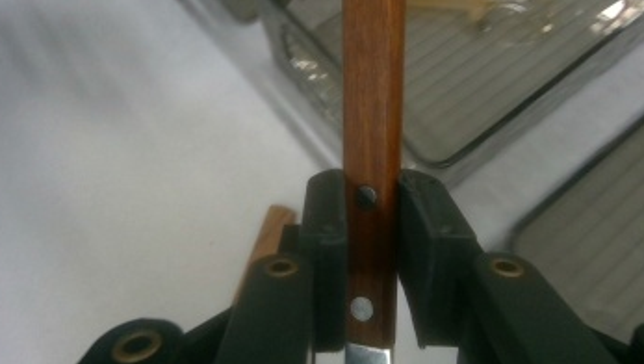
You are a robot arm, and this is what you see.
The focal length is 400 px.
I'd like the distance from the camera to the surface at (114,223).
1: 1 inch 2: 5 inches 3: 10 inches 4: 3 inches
3
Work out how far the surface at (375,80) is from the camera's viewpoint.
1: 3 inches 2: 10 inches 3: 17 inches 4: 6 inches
1
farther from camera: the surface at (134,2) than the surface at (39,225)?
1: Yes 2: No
1
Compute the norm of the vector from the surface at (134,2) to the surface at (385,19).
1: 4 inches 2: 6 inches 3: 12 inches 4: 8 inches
3
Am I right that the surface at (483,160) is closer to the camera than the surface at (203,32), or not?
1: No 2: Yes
2
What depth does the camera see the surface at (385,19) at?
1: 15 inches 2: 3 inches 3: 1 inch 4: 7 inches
2
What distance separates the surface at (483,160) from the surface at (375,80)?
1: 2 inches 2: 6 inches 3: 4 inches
2
